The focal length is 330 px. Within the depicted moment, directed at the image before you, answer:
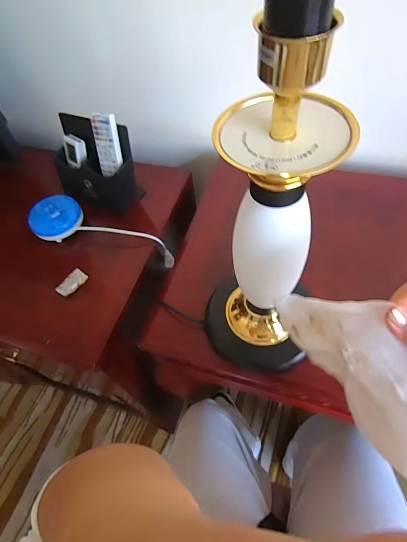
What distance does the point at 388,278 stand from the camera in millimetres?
552

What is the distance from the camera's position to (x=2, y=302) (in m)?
0.661

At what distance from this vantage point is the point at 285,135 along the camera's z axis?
25.2 cm

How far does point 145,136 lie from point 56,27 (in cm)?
28.7

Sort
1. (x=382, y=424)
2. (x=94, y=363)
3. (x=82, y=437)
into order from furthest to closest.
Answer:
(x=82, y=437), (x=94, y=363), (x=382, y=424)

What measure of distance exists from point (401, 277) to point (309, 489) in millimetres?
428

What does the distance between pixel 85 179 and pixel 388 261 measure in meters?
0.605

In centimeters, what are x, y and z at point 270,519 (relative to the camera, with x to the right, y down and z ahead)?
(12.0, 44.7, 58.6)

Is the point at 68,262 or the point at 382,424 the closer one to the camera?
the point at 382,424

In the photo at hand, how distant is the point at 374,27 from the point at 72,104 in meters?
0.683

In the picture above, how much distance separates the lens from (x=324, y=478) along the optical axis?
613 mm

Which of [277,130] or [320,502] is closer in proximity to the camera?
[277,130]

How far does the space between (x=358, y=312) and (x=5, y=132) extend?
79.8 centimetres

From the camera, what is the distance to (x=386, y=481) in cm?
57.9

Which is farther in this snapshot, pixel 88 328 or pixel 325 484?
pixel 325 484

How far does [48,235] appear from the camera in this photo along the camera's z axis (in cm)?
65.5

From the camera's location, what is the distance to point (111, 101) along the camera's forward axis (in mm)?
806

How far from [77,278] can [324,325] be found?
0.481m

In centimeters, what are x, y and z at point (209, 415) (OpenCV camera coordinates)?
(1.1, 29.9, 67.5)

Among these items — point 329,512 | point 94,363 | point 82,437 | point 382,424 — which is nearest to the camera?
point 382,424

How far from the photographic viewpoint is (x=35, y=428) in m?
1.185

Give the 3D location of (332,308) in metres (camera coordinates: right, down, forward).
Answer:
(0.101, 0.029, 0.256)

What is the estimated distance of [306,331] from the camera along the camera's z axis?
283 mm
